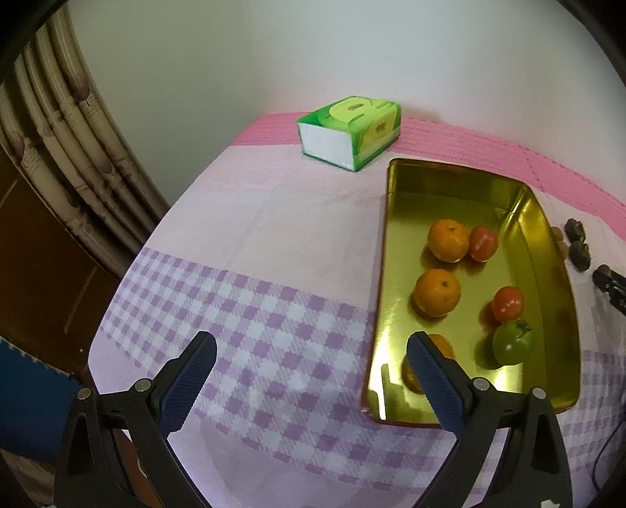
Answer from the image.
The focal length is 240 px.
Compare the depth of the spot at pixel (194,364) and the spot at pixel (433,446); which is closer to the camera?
the spot at pixel (194,364)

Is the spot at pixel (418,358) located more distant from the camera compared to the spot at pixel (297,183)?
no

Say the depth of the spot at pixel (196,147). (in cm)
61.7 cm

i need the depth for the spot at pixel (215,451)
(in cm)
13.8 cm

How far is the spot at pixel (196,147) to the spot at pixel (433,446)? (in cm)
82.8 cm

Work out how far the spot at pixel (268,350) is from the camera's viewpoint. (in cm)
18.1 cm

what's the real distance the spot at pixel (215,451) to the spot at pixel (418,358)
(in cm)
17.0 cm

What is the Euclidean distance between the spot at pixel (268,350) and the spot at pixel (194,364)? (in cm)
10.3 cm

